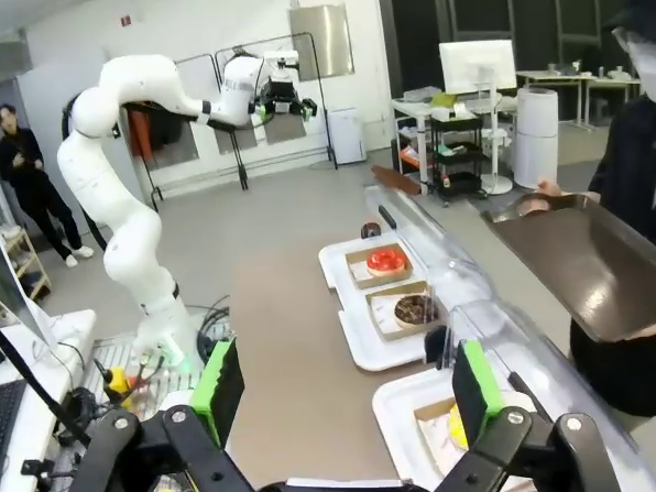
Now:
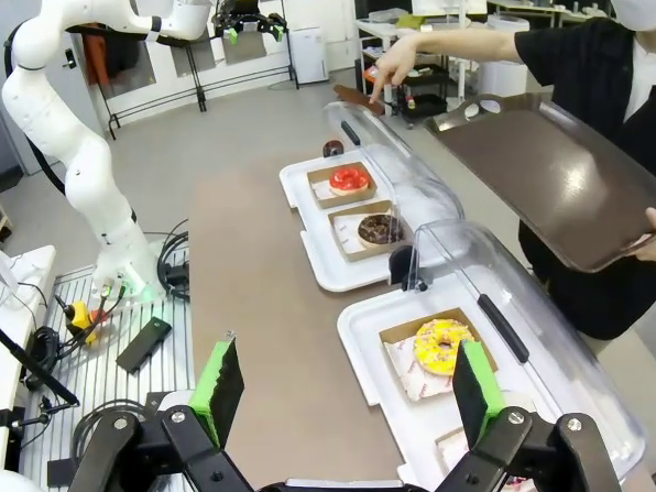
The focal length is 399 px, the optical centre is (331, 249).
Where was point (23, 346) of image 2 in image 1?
[59, 401]
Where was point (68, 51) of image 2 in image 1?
[115, 122]
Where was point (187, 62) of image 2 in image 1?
[229, 140]
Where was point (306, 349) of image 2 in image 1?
[341, 425]
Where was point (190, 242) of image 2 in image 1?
[230, 317]
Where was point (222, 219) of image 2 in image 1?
[263, 297]
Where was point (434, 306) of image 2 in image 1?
hidden
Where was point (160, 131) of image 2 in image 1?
[201, 206]
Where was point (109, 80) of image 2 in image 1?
[152, 153]
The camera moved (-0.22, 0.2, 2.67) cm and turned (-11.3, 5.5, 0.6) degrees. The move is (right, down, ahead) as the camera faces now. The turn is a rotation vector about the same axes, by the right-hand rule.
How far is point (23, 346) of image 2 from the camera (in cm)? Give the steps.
In image 1: (59, 401)
Lens distortion: too large to triangulate
Depth by eye ~ 78.2 cm
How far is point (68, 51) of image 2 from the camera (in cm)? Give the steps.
In image 1: (115, 122)
Lens distortion: too large to triangulate
Depth by eye ~ 300.9 cm
